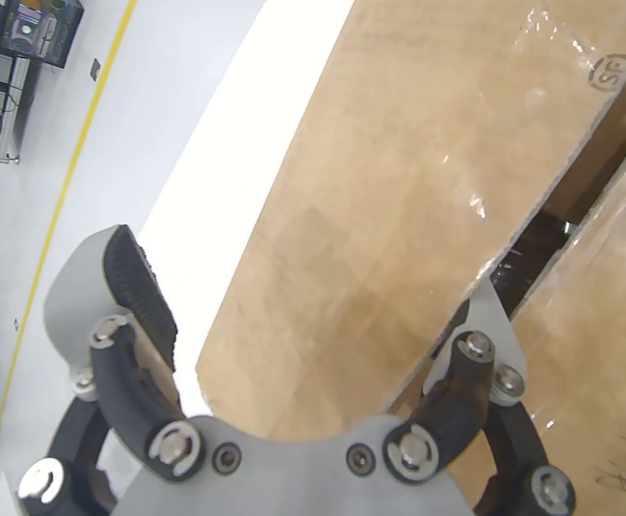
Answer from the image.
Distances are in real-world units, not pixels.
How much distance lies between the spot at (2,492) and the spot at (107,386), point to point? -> The distance is about 2099 millimetres.
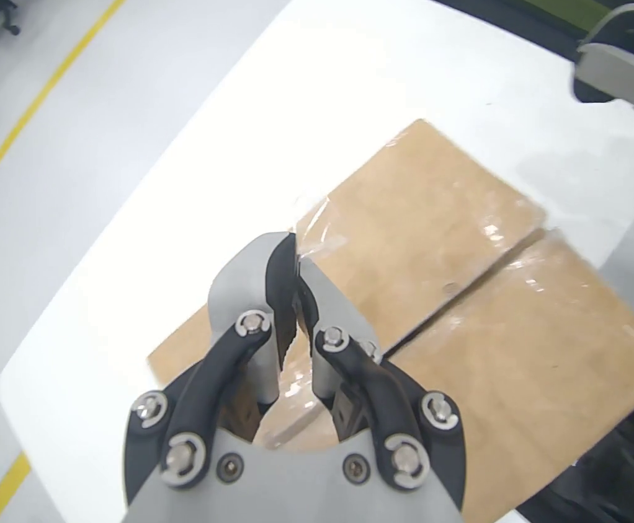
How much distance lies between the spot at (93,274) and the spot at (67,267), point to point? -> The distance is about 1053 millimetres.
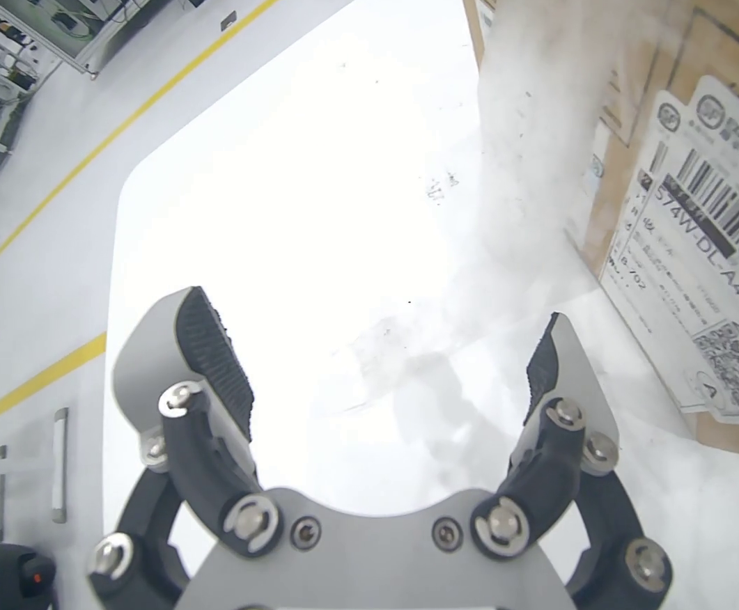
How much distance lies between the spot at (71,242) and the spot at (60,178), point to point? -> The distance is about 781 millimetres.
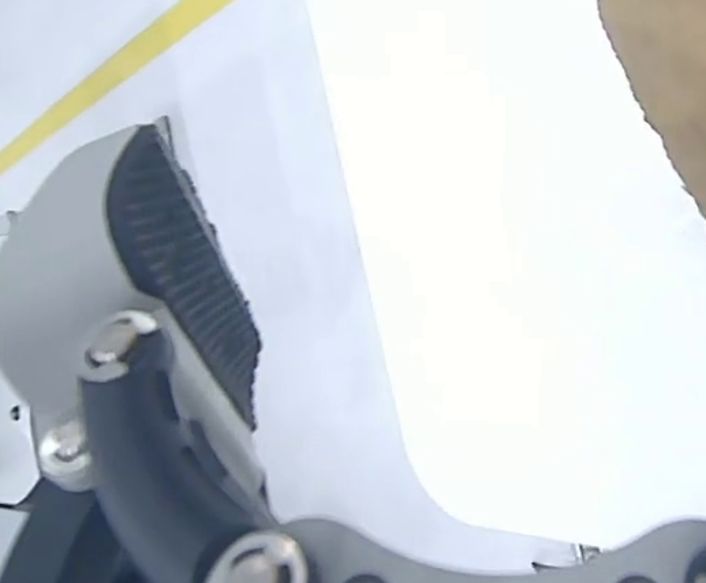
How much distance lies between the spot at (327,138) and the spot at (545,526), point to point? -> The distance is about 1107 millimetres.
